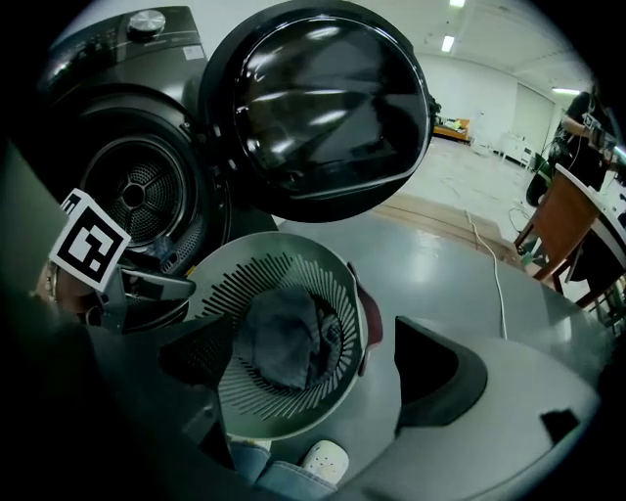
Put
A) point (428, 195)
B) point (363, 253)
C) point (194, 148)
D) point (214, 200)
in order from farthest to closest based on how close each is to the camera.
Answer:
point (428, 195)
point (363, 253)
point (214, 200)
point (194, 148)

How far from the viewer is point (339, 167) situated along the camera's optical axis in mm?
245

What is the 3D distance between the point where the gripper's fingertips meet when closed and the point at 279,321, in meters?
0.268

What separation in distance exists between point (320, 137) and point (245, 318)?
1.470ft

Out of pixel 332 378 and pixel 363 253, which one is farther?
pixel 363 253

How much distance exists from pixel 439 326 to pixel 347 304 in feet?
1.114

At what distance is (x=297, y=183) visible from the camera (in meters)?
0.242

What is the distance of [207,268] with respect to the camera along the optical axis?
0.939 feet

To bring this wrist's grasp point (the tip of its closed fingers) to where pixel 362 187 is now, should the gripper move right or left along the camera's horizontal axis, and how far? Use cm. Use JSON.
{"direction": "right", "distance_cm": 10.0}

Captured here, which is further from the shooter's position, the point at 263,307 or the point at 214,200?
the point at 263,307

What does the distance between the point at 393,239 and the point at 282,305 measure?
506mm

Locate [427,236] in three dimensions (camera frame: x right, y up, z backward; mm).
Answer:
(500, 51, -551)

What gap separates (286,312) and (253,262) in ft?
0.483

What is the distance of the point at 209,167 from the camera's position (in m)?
0.240

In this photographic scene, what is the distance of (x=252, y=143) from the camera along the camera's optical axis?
0.598ft

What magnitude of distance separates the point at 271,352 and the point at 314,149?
411mm

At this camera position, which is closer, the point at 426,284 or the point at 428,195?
the point at 426,284

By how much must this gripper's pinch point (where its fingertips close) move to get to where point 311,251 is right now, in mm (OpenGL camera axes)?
(3, 45, -171)

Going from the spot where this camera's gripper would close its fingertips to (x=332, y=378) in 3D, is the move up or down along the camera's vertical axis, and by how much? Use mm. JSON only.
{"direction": "down", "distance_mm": 211}

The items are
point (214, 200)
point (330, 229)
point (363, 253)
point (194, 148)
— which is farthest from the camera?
point (330, 229)

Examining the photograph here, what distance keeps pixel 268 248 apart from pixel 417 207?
1.011 metres

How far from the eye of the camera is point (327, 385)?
22.5cm

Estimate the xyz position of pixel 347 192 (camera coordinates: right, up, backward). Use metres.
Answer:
(0.064, 0.105, -0.264)

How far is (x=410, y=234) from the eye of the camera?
1.896 feet

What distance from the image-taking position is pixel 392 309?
15.68 inches

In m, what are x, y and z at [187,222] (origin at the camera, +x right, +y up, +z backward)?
(-0.302, 0.061, -0.287)

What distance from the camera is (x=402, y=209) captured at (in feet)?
2.820
